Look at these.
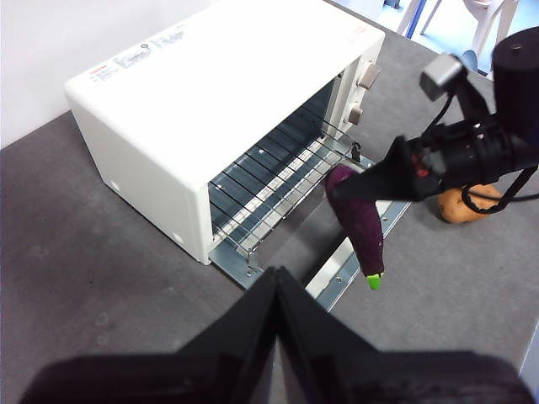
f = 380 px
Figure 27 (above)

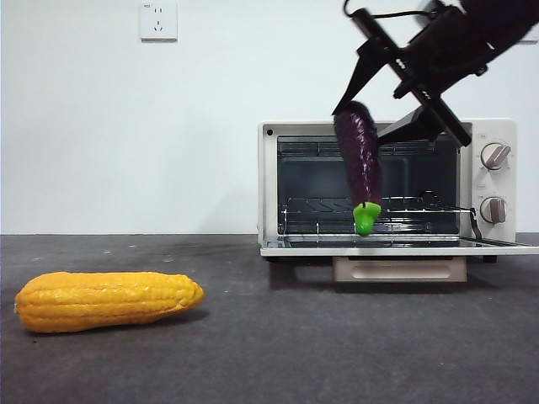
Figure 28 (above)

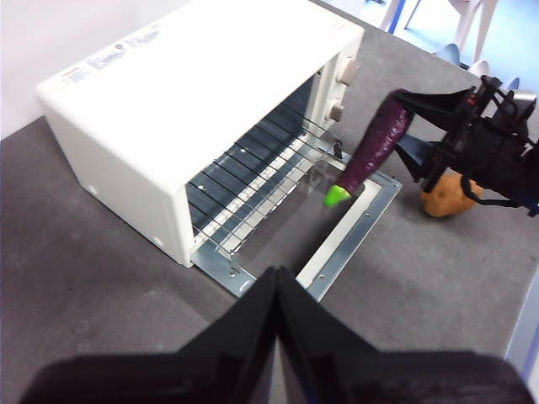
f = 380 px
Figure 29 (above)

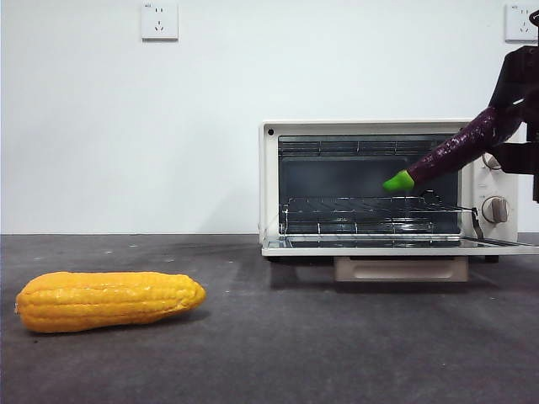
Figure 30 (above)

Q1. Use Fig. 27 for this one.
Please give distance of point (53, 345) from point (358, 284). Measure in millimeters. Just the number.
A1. 388

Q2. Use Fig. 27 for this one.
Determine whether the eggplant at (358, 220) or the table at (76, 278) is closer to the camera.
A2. eggplant

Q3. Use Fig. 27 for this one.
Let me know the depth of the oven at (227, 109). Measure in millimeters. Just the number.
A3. 407

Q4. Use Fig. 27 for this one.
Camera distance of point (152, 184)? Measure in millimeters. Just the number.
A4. 420

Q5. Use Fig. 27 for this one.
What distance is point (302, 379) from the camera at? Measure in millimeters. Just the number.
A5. 80

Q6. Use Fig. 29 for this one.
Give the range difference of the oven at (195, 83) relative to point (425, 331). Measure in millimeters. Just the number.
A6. -80

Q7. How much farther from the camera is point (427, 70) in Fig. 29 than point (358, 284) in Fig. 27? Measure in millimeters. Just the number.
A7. 283

